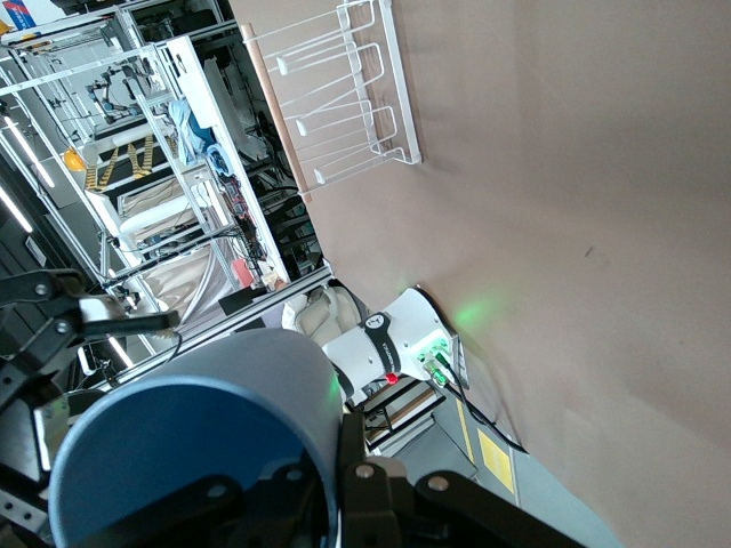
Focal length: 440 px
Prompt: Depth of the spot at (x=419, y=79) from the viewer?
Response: Approximately 61.6 centimeters.

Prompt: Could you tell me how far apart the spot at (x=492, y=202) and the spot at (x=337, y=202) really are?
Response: It comes to 68.4 centimeters.

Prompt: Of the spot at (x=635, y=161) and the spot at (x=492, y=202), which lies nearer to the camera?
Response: The spot at (x=635, y=161) is closer to the camera.

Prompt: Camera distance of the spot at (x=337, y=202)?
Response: It's 122.4 centimeters away.

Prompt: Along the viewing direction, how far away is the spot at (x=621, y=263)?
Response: The spot at (x=621, y=263) sits about 44.9 centimeters away.

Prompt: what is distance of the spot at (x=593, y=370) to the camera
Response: 56.9 centimeters from the camera.

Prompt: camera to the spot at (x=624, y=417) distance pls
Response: Roughly 55.6 centimeters.

